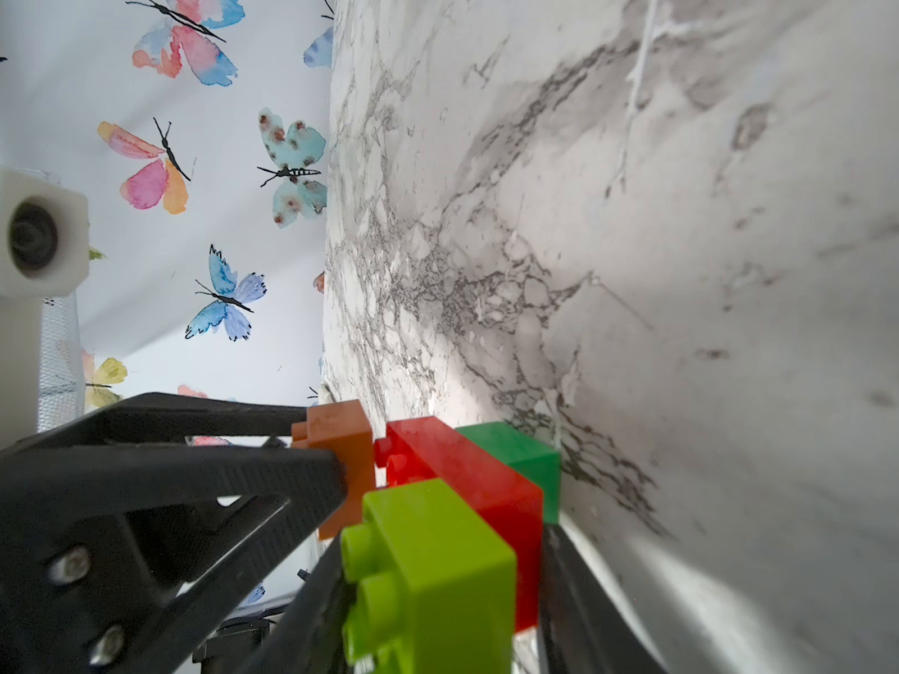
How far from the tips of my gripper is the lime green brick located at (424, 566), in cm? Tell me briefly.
Something like 4 centimetres.

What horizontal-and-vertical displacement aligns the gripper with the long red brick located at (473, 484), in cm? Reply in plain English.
1 centimetre to the right and 2 centimetres up to line up with the long red brick located at (473, 484).

